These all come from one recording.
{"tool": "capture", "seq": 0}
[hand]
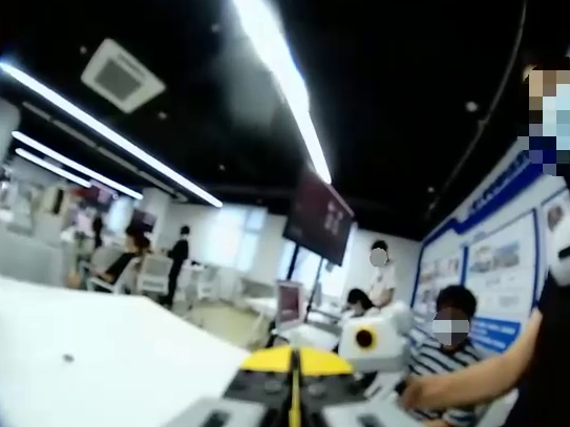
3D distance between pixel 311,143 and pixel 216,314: 3.23 m
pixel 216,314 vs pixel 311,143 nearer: Pixel 311,143
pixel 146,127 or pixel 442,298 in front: Pixel 442,298
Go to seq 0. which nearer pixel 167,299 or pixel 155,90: Pixel 155,90
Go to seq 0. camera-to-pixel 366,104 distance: 1.96 m
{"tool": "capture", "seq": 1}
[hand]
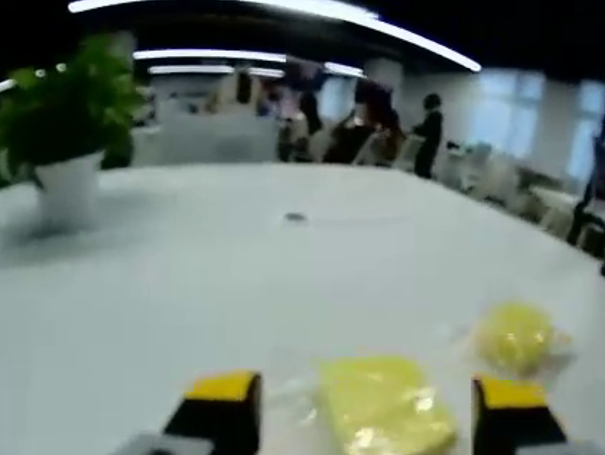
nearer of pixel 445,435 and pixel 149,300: Pixel 445,435
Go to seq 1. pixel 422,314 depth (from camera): 0.31 m
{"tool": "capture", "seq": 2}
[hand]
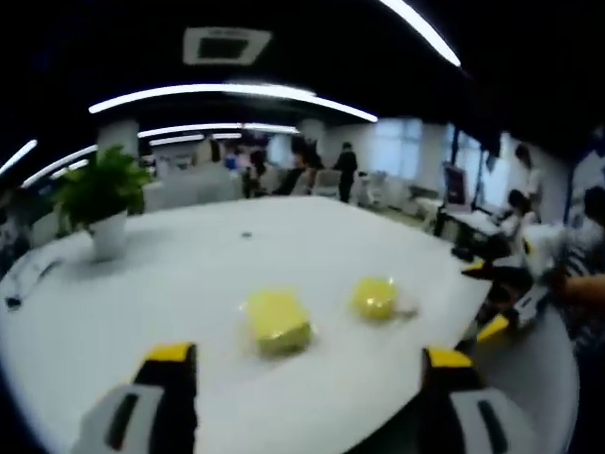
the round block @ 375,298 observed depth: 0.31 m
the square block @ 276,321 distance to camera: 0.24 m
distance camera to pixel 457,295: 0.36 m
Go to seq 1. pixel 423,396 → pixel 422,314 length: 0.16 m
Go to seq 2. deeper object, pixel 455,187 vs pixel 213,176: Pixel 213,176
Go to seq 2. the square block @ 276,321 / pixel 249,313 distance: 0.04 m
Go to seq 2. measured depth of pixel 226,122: 5.06 m
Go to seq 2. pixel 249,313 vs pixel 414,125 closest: Pixel 249,313
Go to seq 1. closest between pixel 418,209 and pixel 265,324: Pixel 265,324
